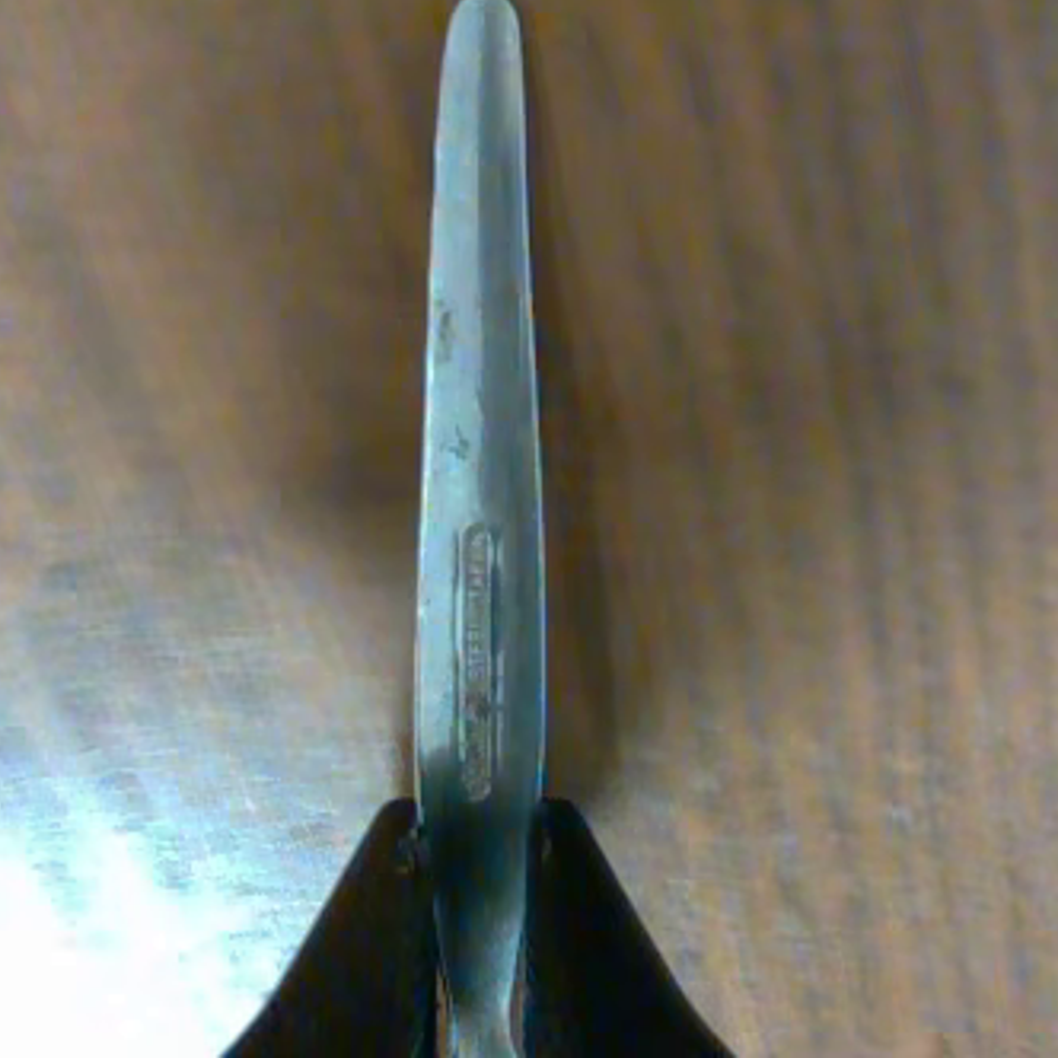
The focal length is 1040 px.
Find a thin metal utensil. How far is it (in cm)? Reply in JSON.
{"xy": [479, 664], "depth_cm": 9.0}
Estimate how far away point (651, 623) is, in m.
0.097
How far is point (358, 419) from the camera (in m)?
0.088
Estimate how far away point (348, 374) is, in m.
0.087
